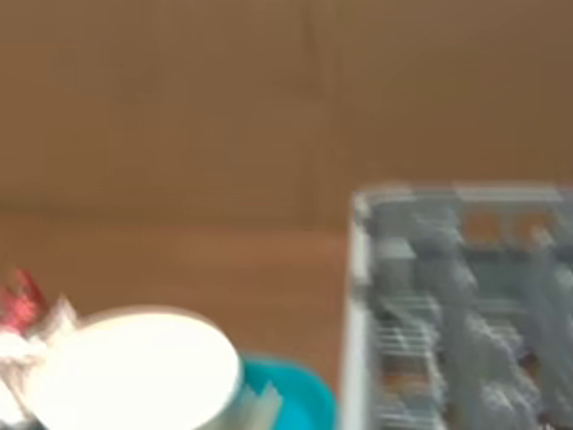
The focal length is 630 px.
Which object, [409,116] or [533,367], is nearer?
[533,367]

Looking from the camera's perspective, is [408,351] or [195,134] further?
[195,134]

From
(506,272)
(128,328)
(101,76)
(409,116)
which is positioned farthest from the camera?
(101,76)

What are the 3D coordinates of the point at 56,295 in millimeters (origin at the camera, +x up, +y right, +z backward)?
(-71, -202, -532)

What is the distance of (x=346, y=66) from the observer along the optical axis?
58.0 centimetres

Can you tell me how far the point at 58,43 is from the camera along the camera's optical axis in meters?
0.63

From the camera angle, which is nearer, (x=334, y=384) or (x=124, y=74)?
(x=334, y=384)

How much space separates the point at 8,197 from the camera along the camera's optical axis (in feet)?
2.37

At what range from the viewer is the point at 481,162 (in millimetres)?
587

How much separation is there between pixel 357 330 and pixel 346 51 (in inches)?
13.92

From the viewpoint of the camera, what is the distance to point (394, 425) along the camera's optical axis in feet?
1.17

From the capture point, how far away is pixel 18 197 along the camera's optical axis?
0.72 meters

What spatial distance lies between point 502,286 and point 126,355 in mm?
260

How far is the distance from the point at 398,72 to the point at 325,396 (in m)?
0.32

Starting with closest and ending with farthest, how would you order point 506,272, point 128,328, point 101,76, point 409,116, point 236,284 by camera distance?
point 128,328
point 506,272
point 236,284
point 409,116
point 101,76

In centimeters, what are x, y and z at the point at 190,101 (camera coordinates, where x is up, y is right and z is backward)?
(11.4, -9.8, -62.5)

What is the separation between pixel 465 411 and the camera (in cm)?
36.3

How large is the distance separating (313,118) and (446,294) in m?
0.23

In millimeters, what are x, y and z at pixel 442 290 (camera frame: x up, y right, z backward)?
(-53, 108, -449)

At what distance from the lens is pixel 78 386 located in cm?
34.2

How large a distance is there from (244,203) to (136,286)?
16.1 cm

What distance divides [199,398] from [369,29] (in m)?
0.36

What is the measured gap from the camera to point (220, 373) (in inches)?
13.99
